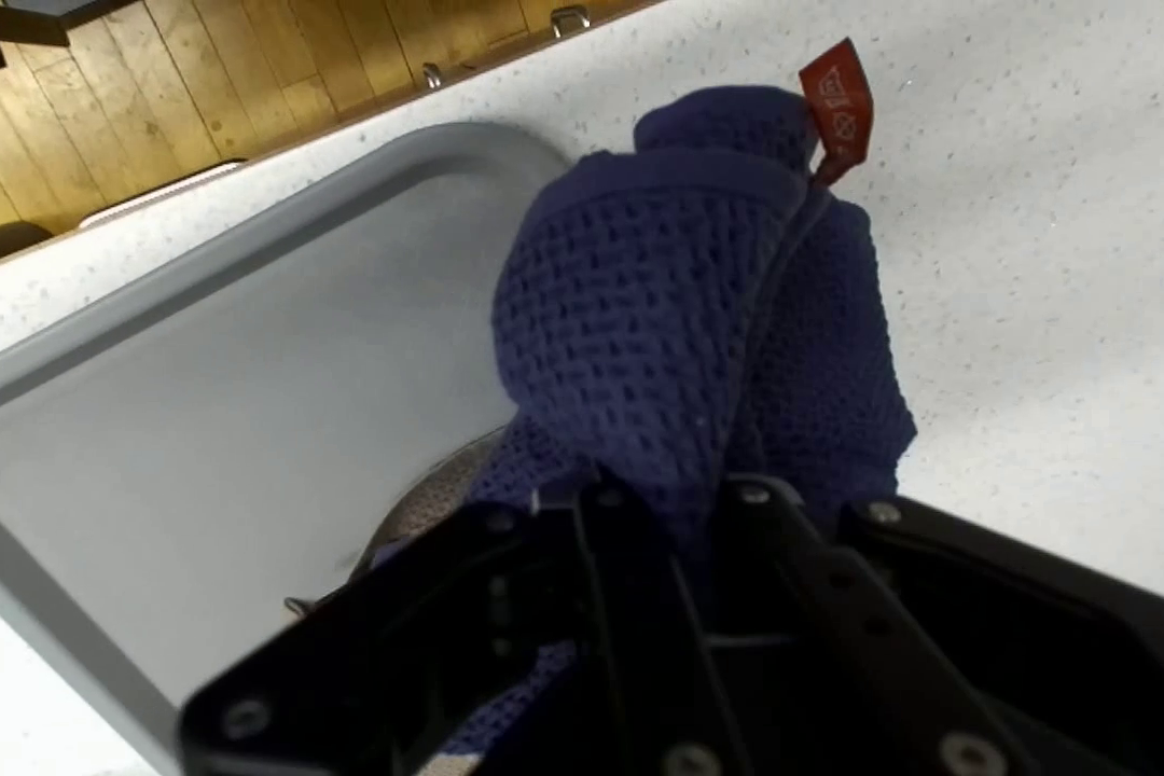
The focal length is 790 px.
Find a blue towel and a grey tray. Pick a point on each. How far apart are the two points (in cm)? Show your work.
Blue towel: pixel (695, 364), depth: about 13.2 cm
Grey tray: pixel (158, 470), depth: about 34.4 cm
Gap across the image: about 18.5 cm
Depth gap = 34.4 - 13.2 = 21.2 cm
Straight-line distance = sqrt(gap across the image^2 + depth gap^2) = sqrt(18.5^2 + 21.2^2) = 28.1 cm
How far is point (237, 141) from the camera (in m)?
1.107
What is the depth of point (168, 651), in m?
0.381
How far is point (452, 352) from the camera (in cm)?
34.1
